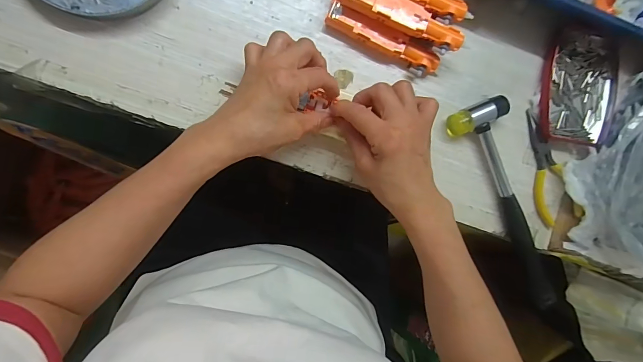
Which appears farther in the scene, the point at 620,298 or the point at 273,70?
the point at 620,298

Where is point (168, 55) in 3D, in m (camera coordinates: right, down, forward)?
(-0.144, -0.118, 0.334)

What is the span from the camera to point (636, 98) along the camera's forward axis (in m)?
0.380

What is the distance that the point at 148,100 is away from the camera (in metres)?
0.334

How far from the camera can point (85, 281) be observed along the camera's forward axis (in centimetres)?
26.8

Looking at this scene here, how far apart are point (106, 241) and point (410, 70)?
1.028ft

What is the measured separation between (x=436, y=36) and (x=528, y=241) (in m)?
0.239

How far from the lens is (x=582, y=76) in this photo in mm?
394

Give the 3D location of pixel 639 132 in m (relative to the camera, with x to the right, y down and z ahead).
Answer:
(0.317, -0.048, 0.352)

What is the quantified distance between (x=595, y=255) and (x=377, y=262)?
303 mm

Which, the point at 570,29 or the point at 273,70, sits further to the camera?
the point at 570,29

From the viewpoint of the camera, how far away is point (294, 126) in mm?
284

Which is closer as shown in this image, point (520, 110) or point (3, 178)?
point (520, 110)

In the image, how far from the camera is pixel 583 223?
1.269 feet

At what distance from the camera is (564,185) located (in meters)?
0.390

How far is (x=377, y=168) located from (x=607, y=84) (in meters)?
0.306

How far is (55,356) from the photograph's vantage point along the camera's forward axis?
22.0 centimetres

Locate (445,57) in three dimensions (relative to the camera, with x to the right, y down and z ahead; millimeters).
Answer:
(131, -131, 374)

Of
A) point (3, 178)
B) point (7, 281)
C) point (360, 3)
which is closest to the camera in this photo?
point (7, 281)

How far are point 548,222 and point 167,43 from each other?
17.37 inches

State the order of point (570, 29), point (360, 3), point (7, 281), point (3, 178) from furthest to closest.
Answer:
point (3, 178) > point (570, 29) > point (360, 3) > point (7, 281)

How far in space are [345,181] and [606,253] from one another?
296 millimetres

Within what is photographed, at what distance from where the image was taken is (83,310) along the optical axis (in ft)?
0.917
